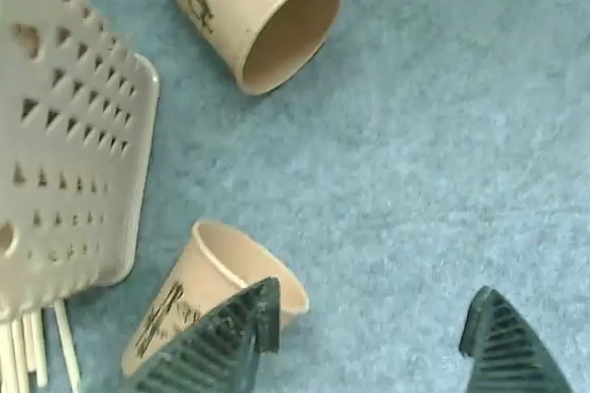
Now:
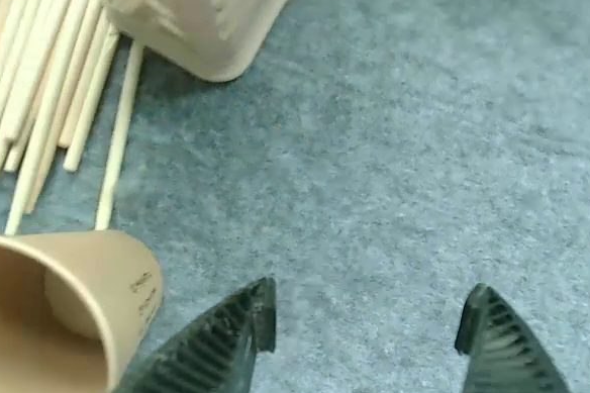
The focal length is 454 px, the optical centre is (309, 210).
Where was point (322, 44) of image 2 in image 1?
[181, 220]
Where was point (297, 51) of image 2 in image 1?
[164, 232]
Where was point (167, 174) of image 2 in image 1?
[110, 360]
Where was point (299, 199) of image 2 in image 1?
hidden
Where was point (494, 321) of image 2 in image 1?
on the gripper
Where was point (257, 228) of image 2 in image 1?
hidden
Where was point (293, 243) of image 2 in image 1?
hidden
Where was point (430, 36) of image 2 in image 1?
[256, 181]
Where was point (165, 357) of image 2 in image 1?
on the gripper
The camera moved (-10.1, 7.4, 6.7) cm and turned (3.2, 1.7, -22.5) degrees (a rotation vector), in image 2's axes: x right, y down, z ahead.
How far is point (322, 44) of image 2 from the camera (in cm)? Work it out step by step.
Same point in image 1: (181, 220)
Lens distortion: small
With the camera's turn undone = (181, 220) rotated by (-3.2, -1.7, 22.5) degrees = (168, 192)
Shift in x = 168 − 322 = -154 px
Pixels from centre = 168 − 309 = -141 px
Depth = (focal length × move right − pixels from centre × move ahead) / shift = (454 × (-10.1) − (-141) × 6.7) / (-154) = (-4585.4 − (-944.7)) / (-154) = -3640.7 / (-154) = 23.6 cm
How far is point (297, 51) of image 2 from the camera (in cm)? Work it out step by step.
Same point in image 1: (164, 232)
Lens distortion: small
With the camera's turn undone = (164, 232) rotated by (-3.2, -1.7, 22.5) degrees = (147, 197)
Shift in x = 147 − 297 = -150 px
Pixels from centre = 147 − 309 = -162 px
Depth = (focal length × move right − pixels from centre × move ahead) / shift = (454 × (-10.1) − (-162) × 6.7) / (-150) = (-4585.4 − (-1085.4)) / (-150) = -3500 / (-150) = 23.3 cm
